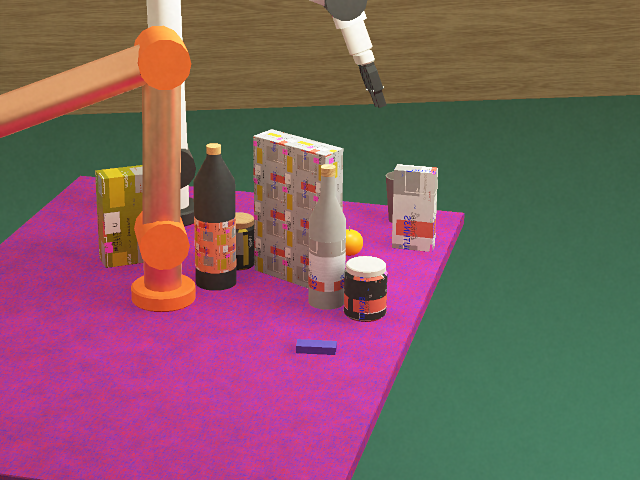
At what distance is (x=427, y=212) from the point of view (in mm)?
3418

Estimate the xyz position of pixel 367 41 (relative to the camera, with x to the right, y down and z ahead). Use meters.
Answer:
(0.112, -0.468, 3.589)

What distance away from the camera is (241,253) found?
3.33m

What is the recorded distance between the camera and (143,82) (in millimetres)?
2987

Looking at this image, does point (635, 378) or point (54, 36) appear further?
point (54, 36)

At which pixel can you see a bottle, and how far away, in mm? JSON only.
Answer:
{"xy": [327, 246], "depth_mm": 3108}

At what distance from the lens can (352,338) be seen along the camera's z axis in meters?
3.04

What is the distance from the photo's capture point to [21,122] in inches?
116.48

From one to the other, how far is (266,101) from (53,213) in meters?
3.28

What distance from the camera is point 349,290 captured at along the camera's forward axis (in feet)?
10.14

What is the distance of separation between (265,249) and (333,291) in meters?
0.23

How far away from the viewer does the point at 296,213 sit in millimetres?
3216

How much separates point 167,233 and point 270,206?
27.2 cm

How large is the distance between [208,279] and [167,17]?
0.62 metres

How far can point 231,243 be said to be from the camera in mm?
3224

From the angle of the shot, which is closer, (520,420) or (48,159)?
(520,420)

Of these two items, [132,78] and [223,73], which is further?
[223,73]

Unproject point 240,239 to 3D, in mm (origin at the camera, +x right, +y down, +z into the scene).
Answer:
(-173, -1, 3312)

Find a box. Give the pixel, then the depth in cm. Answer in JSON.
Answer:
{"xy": [288, 200], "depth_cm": 321.9}
